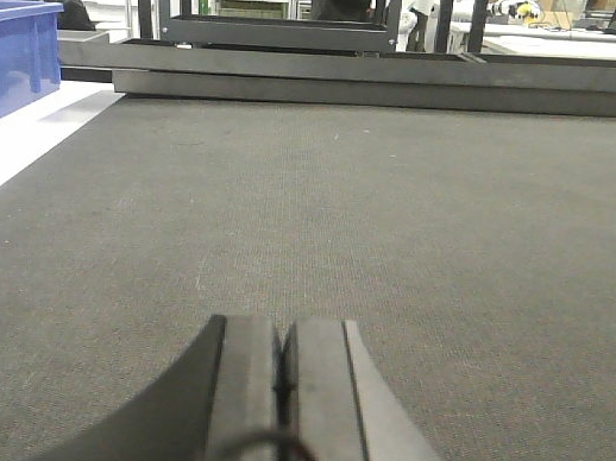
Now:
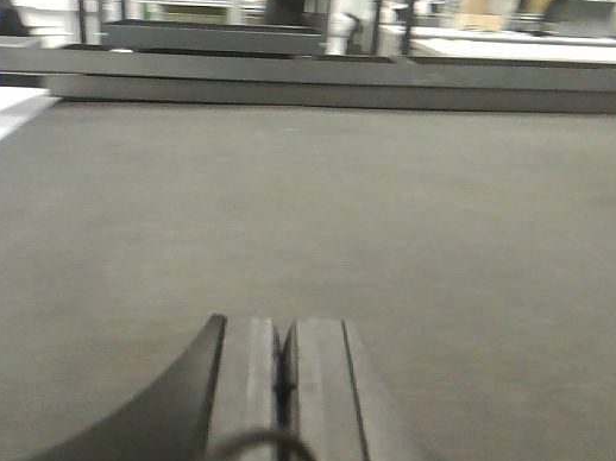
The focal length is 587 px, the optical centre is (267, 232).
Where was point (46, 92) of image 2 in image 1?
[114, 87]
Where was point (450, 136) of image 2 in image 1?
[540, 141]
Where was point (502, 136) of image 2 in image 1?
[598, 142]
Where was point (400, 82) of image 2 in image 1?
[482, 82]
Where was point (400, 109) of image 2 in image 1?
[481, 111]
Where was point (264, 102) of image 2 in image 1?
[335, 101]
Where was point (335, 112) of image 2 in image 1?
[412, 113]
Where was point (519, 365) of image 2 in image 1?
out of view
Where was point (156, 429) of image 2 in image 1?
on the gripper
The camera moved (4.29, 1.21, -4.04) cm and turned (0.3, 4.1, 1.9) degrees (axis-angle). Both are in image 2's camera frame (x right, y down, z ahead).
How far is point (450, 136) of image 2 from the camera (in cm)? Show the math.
Same point in image 1: (540, 141)
Lens distortion: small
Without the rotation = (540, 141) rotated by (-0.3, -4.1, -1.9) degrees = (487, 139)
Parallax in x = 487 − 450 = 37 px
Pixels from centre = 487 − 267 = 220 px
Depth = (focal length × move right − pixels from centre × move ahead) ÷ parallax = (587 × 4.29 − 220 × (-4.04)) ÷ 37 = (2518.23 − (-888.8)) ÷ 37 = 3407.03 ÷ 37 = 92.1 cm
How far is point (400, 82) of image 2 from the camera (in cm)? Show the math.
Same point in image 1: (482, 82)
Lens distortion: small
Without the rotation = (482, 82) rotated by (-0.3, -4.1, -1.9) degrees = (430, 82)
Parallax in x = 430 − 400 = 30 px
Pixels from centre = 430 − 267 = 163 px
Depth = (focal length × move right − pixels from centre × move ahead) ÷ parallax = (587 × 4.29 − 163 × (-4.04)) ÷ 30 = (2518.23 − (-658.52)) ÷ 30 = 3176.75 ÷ 30 = 105.9 cm
